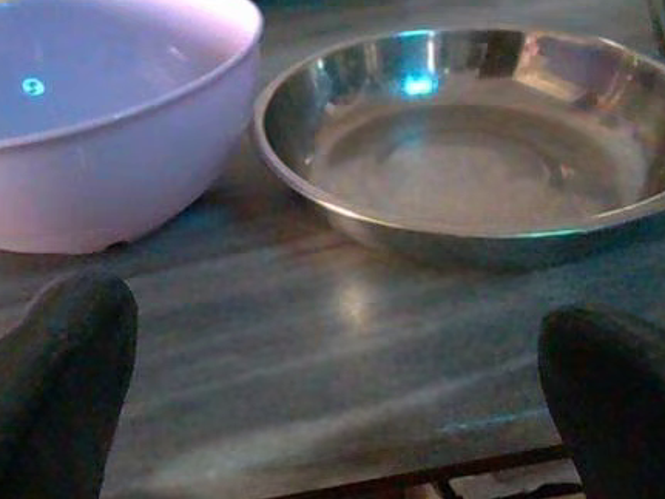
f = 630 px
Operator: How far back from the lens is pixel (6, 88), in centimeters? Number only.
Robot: 23.9
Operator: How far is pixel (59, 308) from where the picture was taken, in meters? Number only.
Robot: 0.078
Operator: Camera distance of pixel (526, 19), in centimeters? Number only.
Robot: 35.5
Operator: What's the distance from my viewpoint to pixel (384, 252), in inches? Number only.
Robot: 7.8
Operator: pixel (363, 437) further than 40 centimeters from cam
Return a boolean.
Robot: false
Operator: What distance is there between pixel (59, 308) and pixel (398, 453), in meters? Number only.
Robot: 0.097
